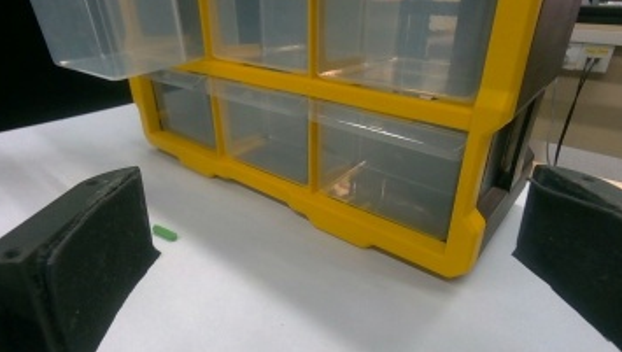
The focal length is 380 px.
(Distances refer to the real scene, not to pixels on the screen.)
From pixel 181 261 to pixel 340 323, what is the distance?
12.9cm

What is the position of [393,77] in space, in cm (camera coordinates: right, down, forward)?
(5.1, -6.1, 24.0)

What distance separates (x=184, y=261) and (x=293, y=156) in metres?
0.12

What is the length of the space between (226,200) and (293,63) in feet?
0.48

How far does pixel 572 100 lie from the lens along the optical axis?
167.2 cm

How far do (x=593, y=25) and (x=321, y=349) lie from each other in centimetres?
190.6

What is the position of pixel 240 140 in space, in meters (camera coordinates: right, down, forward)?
(-0.068, -0.034, 0.368)

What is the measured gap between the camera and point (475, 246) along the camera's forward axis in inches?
9.35

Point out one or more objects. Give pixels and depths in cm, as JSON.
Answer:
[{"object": "cabinet", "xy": [463, 109], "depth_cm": 21.2}]

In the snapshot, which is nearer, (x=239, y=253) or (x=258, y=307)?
(x=258, y=307)

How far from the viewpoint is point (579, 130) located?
1697 mm

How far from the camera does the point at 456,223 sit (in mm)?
236

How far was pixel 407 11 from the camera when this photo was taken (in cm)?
22.1

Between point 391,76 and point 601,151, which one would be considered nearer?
point 391,76

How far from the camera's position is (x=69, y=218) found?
67 mm

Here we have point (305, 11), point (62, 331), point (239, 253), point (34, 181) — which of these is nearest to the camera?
point (62, 331)

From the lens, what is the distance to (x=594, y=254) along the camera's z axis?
0.248 ft

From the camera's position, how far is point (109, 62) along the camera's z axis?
288 mm
